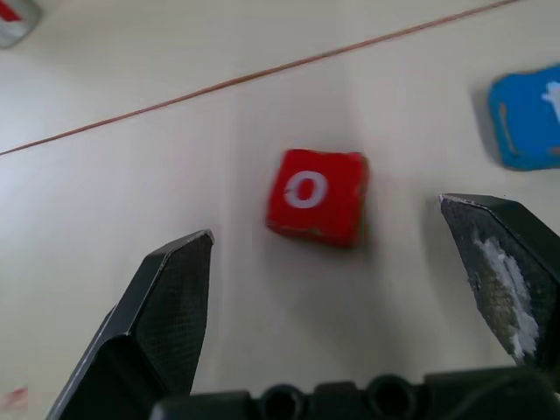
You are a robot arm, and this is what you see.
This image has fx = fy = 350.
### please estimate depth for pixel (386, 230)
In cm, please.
10.9 cm

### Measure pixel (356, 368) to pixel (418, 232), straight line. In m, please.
0.044 m

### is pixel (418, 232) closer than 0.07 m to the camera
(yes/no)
no

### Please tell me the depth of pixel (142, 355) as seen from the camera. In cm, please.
6.3 cm

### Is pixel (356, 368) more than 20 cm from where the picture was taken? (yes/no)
no

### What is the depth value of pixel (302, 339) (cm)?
10.1 cm

